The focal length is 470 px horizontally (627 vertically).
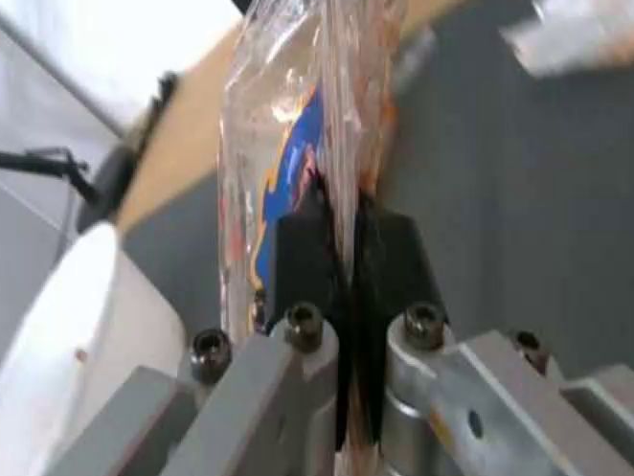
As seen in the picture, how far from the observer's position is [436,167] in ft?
0.971

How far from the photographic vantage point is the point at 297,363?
0.277ft

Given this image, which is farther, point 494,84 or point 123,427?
point 494,84

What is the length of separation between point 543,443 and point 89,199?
0.874 meters

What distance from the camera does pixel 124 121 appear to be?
97.9 cm

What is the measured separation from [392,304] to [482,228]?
0.173 meters

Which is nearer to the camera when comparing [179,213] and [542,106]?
[542,106]

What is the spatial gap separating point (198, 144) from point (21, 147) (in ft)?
2.122

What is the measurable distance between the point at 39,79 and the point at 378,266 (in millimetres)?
978

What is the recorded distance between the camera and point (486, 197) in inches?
10.31

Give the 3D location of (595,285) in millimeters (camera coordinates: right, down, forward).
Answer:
(120, 15, 207)

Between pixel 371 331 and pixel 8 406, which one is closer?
pixel 371 331

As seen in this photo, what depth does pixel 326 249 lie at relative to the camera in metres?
0.112

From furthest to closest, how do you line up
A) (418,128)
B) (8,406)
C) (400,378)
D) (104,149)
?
1. (104,149)
2. (8,406)
3. (418,128)
4. (400,378)

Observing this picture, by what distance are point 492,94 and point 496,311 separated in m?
0.110

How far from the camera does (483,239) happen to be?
0.253 m

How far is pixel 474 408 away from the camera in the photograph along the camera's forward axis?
3.11 inches

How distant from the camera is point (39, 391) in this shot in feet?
1.492

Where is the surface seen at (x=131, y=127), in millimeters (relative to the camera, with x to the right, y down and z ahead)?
(-399, -178, 982)

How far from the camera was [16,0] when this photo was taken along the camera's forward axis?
0.810 m

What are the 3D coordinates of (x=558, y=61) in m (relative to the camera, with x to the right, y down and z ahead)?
(0.120, -0.066, 0.235)

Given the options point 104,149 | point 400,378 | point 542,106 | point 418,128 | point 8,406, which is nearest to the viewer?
point 400,378

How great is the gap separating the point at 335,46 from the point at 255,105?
0.141ft
